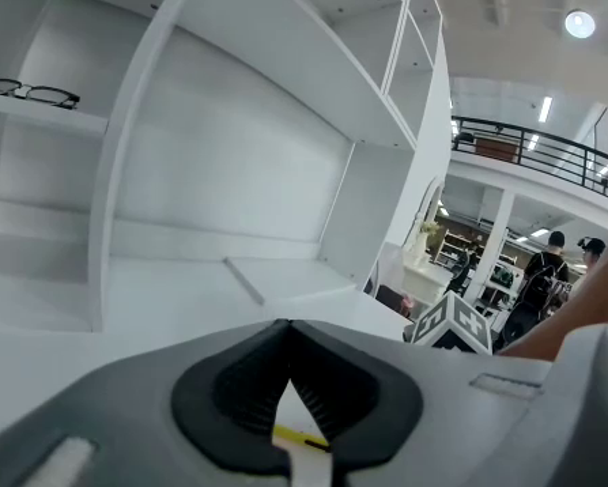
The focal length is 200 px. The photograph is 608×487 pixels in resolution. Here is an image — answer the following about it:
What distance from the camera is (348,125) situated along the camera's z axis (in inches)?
23.17

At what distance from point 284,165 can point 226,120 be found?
0.705 feet

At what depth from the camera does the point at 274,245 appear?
652 millimetres

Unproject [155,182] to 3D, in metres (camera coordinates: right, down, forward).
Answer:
(-0.317, -0.125, 0.363)

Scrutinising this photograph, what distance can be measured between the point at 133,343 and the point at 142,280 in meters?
0.155

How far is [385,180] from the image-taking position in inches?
26.10

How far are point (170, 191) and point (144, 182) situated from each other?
60 mm

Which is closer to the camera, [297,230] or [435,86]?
[297,230]

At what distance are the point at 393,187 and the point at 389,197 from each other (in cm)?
3.9

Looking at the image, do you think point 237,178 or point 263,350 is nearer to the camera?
point 263,350

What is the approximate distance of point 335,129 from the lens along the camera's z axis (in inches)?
25.60

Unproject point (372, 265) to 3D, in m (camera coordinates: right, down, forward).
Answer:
(0.231, 0.078, 0.692)

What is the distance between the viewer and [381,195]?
673mm

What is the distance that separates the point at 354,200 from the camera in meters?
0.741

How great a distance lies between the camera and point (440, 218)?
6403mm

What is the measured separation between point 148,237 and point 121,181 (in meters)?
0.134

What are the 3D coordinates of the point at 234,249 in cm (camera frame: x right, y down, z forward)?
(-19.3, 1.9, 55.5)

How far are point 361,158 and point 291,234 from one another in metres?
0.385

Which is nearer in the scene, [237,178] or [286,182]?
[237,178]

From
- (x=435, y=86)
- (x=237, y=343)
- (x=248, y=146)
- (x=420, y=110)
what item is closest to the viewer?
(x=237, y=343)

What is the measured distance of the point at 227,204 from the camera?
0.504m

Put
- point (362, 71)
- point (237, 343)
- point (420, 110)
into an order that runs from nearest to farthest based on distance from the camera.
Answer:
point (237, 343) < point (362, 71) < point (420, 110)

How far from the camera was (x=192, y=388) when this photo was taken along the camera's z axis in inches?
1.92
